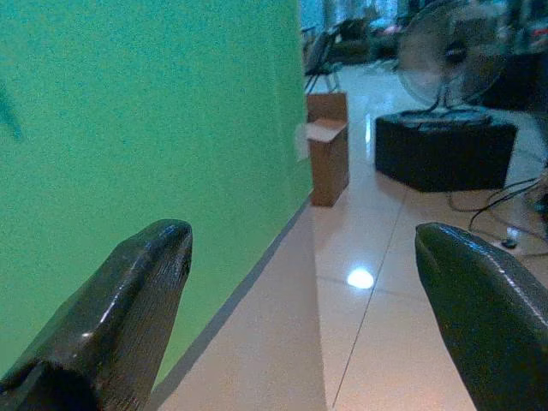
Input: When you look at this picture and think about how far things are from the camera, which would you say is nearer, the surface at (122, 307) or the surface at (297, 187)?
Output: surface at (122, 307)
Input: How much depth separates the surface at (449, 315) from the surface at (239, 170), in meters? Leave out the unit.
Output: 0.213
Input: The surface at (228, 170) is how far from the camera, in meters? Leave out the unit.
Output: 0.282
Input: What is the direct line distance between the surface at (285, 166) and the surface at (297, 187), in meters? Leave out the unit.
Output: 0.046
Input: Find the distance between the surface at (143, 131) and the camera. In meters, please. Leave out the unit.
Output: 0.201
